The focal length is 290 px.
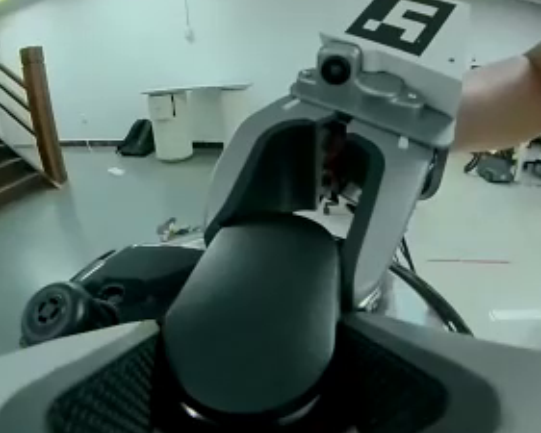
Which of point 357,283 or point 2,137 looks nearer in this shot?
point 357,283

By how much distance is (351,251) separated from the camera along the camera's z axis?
12.2 cm

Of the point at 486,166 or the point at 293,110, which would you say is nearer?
the point at 293,110

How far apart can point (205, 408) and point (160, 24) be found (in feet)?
11.850

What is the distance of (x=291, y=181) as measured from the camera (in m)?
0.208

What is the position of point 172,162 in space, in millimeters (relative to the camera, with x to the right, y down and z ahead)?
(-1021, -556, 2876)

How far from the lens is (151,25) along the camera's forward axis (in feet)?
8.861

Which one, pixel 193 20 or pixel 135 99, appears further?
pixel 135 99

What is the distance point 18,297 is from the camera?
46.13 inches

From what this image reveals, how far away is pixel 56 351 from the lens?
62mm

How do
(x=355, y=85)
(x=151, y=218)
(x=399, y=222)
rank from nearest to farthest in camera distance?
(x=399, y=222) < (x=355, y=85) < (x=151, y=218)

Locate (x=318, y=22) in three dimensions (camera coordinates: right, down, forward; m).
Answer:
(0.514, -1.904, 2.496)

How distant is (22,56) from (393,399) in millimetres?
3093

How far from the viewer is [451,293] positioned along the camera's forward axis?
162.9cm

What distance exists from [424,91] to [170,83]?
343.8 centimetres

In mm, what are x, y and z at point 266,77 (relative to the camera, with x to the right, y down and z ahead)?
(-22, -1453, 2837)

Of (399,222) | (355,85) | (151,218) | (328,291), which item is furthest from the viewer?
(151,218)

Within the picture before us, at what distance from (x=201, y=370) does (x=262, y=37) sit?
10.408 feet

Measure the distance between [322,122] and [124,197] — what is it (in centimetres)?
234.7

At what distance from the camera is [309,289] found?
0.344 ft

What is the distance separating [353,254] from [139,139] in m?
3.486

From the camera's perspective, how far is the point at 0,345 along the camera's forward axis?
93.8 centimetres

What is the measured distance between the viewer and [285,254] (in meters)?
0.118
